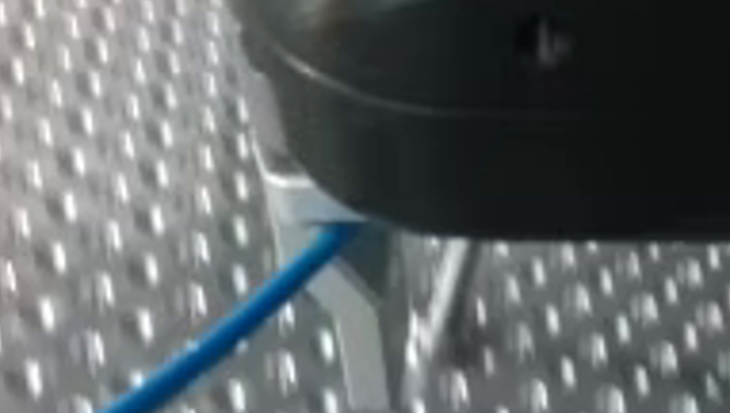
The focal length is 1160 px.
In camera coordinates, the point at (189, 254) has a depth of 291 millimetres.
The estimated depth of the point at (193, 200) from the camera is 310 millimetres.
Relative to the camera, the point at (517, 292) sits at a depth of 304 millimetres.
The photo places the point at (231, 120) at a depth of 345 millimetres.
